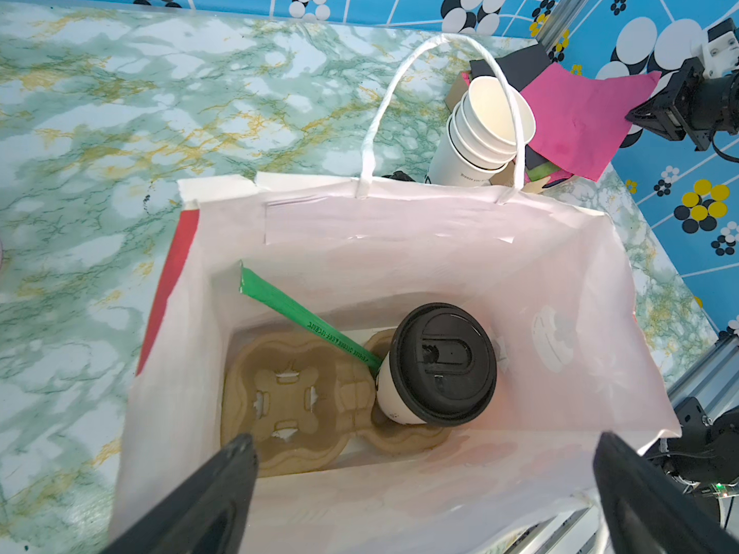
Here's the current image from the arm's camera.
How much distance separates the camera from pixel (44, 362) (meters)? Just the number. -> 0.328
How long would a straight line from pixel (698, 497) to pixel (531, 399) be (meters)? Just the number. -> 0.415
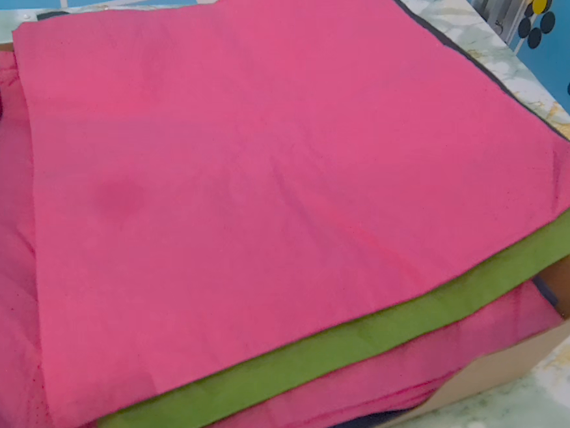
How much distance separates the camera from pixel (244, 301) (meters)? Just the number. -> 0.145
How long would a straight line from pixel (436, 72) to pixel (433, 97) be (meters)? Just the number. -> 0.015
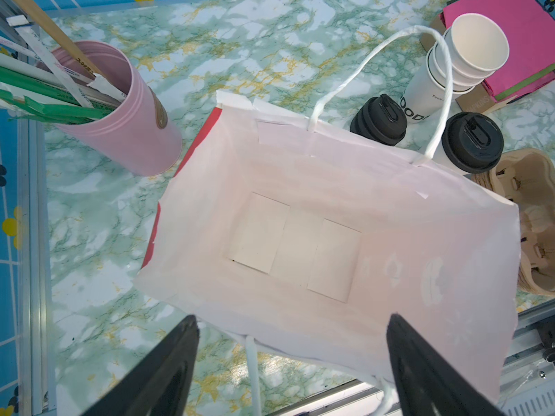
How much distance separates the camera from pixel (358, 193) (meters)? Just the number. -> 0.242
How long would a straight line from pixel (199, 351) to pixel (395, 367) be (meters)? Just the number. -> 0.349
